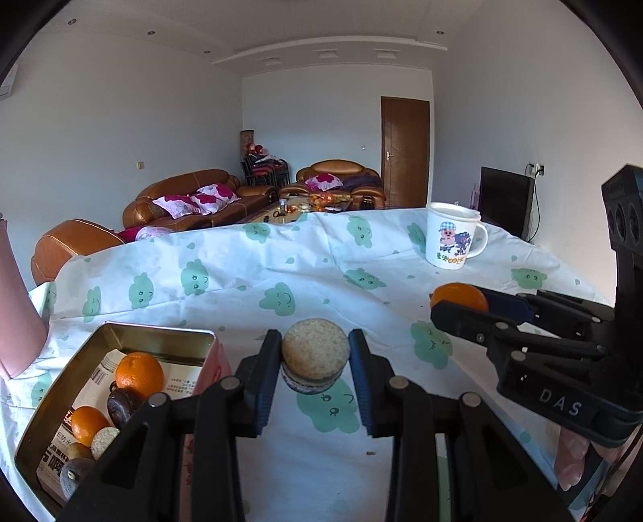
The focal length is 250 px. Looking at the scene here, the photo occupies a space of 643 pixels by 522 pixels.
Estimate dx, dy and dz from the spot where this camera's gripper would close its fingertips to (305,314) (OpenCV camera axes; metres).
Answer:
(-0.010, 0.010, 0.147)

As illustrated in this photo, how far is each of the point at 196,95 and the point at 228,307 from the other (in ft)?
12.864

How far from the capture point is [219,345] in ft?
0.567

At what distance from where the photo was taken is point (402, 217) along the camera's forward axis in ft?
1.503

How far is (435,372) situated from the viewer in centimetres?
18.7

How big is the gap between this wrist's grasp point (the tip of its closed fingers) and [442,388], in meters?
0.130

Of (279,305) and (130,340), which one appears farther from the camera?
(279,305)

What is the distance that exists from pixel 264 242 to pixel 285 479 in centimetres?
31.5

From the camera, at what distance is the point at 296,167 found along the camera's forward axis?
164.25 inches

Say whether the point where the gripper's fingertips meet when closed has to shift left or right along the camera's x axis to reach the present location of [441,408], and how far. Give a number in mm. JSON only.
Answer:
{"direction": "right", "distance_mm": 43}

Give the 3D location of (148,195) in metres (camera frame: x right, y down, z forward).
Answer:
(-1.788, -0.849, 2.099)

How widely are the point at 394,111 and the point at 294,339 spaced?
4576 mm

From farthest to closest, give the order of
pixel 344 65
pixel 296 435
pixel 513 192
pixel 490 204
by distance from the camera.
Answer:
pixel 344 65 → pixel 490 204 → pixel 513 192 → pixel 296 435

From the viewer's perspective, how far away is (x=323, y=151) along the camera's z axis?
155.75 inches

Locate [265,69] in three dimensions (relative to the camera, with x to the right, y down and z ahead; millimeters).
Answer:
(-898, -3781, 3284)

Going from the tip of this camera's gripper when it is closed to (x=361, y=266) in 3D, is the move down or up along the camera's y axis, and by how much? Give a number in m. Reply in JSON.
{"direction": "up", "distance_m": 0.047}

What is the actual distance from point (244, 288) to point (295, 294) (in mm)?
75

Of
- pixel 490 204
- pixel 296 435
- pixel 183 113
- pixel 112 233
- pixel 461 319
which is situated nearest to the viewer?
pixel 461 319

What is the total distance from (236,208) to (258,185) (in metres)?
1.102

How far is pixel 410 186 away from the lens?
155.00 inches

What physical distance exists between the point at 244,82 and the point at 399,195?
3736 millimetres

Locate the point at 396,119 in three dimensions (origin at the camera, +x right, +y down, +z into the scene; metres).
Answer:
(1.417, -2.699, 3.466)

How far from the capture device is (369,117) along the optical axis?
139.51 inches

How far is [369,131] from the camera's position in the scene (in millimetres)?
3663

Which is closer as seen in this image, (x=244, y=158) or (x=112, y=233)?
(x=112, y=233)

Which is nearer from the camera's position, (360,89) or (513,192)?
(513,192)

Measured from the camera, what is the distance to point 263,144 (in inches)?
161.02
